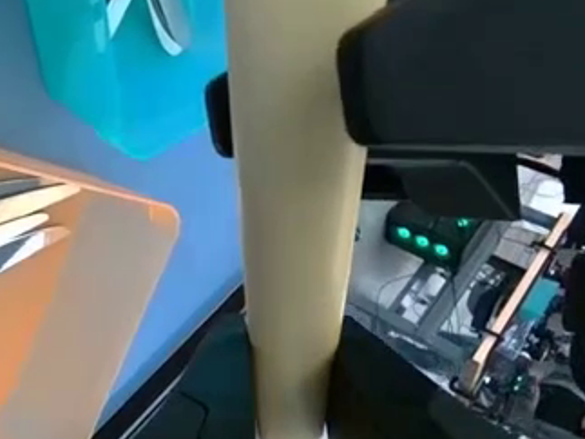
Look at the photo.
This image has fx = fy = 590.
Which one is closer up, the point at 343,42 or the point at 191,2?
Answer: the point at 343,42
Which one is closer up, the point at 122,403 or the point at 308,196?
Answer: the point at 308,196
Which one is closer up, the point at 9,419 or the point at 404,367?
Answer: the point at 404,367
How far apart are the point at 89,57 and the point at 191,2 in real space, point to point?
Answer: 106 mm
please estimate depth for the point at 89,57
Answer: 249 mm
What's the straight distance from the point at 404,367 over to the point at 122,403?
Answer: 441 mm
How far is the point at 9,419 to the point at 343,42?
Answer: 367 mm
